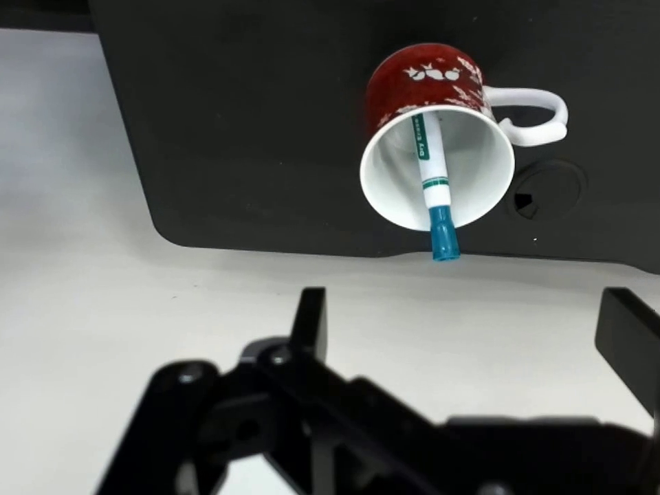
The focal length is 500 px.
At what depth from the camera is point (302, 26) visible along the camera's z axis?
0.344 metres

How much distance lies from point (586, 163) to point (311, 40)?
9.63 inches

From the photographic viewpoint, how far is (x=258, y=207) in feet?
1.485

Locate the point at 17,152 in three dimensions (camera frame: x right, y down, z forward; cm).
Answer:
(-40.2, -12.3, 68.5)

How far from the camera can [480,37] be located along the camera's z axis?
342 mm

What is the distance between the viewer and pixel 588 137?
1.280 feet

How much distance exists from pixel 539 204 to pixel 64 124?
0.618m

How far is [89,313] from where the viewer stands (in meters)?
0.568

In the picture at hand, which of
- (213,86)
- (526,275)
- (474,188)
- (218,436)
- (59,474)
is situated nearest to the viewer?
(218,436)

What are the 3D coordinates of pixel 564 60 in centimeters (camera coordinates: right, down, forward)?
(16.7, -13.3, 35.0)

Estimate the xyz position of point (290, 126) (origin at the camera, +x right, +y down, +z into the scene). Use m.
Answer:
(-0.030, -0.095, 0.397)

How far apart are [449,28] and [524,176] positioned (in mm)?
144

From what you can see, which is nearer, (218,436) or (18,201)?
(218,436)

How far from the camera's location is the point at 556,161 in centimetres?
40.6

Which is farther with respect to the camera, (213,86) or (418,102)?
(213,86)

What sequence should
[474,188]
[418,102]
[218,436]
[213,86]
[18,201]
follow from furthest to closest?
1. [18,201]
2. [213,86]
3. [474,188]
4. [418,102]
5. [218,436]

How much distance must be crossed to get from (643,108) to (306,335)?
0.369 meters

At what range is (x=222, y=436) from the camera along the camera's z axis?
11.2cm

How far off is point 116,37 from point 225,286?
29.1 centimetres

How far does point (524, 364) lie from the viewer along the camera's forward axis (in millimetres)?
512

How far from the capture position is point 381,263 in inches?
22.58

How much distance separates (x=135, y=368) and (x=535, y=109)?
45.3 cm

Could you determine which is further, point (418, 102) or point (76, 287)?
point (76, 287)
